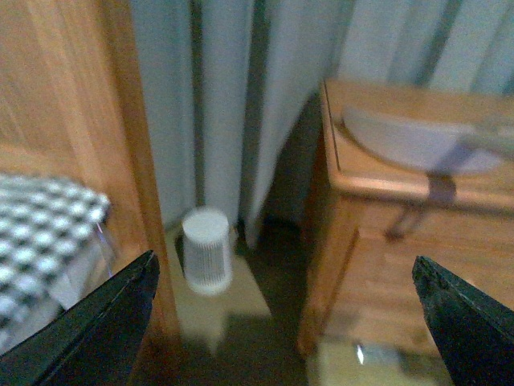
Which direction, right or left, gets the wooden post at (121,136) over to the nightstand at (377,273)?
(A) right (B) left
(A) right
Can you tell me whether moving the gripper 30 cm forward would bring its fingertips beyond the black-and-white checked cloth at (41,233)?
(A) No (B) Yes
(B) Yes
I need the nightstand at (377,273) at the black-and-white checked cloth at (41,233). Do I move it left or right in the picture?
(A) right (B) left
(B) left
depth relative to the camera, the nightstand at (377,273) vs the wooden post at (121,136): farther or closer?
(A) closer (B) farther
(B) farther
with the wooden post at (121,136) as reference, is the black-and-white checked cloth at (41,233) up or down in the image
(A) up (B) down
(B) down
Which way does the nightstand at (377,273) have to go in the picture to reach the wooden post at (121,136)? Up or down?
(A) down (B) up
(B) up
